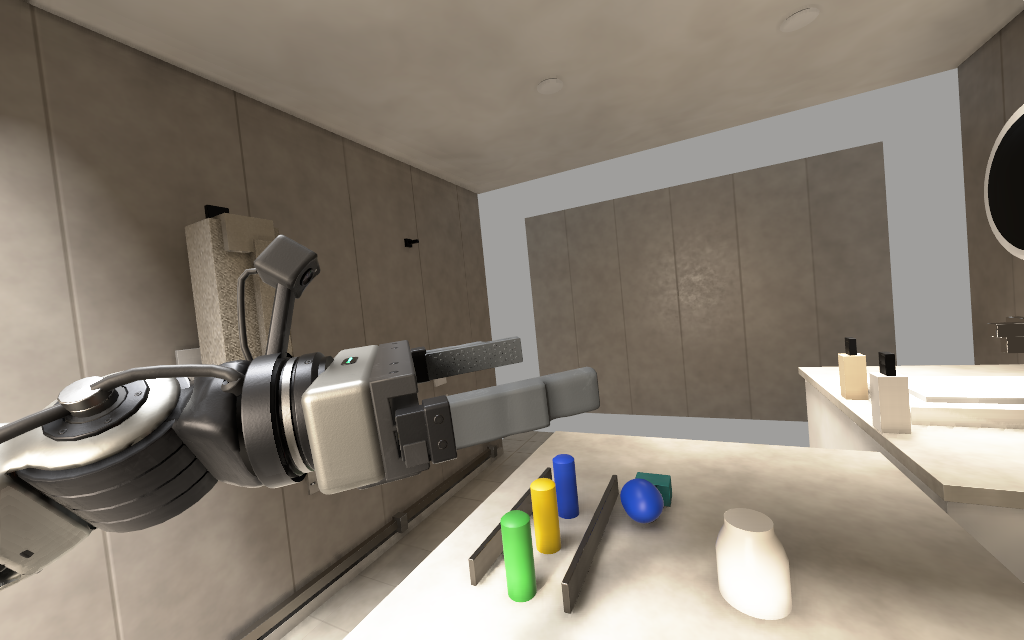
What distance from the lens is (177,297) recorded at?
4.984ft

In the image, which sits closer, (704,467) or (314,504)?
(704,467)

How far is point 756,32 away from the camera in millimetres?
1720

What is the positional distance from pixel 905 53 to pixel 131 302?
380.7cm

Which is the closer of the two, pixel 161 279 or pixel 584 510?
pixel 584 510

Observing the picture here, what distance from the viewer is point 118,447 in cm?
15.6

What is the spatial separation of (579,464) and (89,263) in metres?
1.798

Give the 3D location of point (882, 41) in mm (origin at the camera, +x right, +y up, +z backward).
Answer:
(1850, 1391, -1881)

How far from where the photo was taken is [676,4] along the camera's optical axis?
1505 mm

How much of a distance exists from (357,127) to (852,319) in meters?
4.426

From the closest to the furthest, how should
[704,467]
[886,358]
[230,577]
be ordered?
[704,467] → [886,358] → [230,577]

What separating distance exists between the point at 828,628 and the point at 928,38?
2.825 meters

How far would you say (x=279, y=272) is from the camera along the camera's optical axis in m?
0.201

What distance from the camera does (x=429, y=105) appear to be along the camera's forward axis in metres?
2.055

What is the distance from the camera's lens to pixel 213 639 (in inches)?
60.75

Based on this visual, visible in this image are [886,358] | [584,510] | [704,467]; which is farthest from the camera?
[886,358]

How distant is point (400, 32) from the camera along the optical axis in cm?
150.9

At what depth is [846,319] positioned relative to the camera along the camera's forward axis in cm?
352.8

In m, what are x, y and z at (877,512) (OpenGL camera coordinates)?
(0.763, -0.402, -0.786)

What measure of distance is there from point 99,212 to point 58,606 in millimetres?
1297

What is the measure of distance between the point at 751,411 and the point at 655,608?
4.055m

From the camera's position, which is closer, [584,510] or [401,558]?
[584,510]

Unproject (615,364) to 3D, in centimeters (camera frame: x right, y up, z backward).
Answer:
(124.3, -53.4, -452.2)
